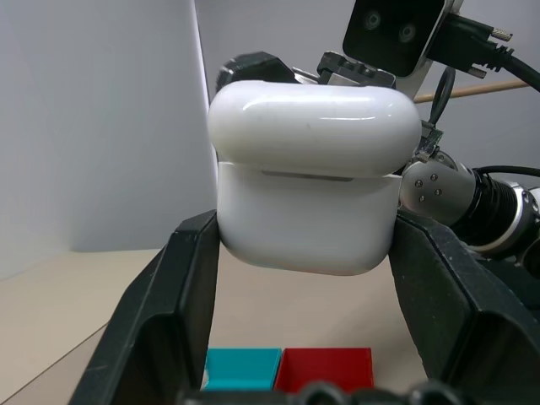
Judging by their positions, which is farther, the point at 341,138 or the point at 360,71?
the point at 360,71

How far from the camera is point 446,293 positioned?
0.064 m

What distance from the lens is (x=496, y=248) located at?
0.261 m

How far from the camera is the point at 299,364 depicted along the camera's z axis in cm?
27.1

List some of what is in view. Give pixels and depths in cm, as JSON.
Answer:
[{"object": "white case", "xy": [310, 176], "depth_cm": 8.7}]

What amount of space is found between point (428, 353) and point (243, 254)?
5.1 cm

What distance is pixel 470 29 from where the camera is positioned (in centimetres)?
14.6

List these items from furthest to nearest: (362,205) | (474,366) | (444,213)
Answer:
(444,213) → (362,205) → (474,366)

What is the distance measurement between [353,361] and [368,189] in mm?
225

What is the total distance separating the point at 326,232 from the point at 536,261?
0.262 m

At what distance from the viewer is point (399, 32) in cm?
15.3

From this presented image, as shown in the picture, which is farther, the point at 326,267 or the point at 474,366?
the point at 326,267

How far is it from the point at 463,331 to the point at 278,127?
5.5cm

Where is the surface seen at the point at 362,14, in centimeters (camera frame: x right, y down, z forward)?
(4.4, -9.1, 15.7)

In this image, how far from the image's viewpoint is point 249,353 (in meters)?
0.279

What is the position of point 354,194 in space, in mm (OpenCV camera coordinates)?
(22, -3, 86)

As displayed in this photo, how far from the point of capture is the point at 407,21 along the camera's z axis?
0.493 feet

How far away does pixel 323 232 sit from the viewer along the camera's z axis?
8.9cm
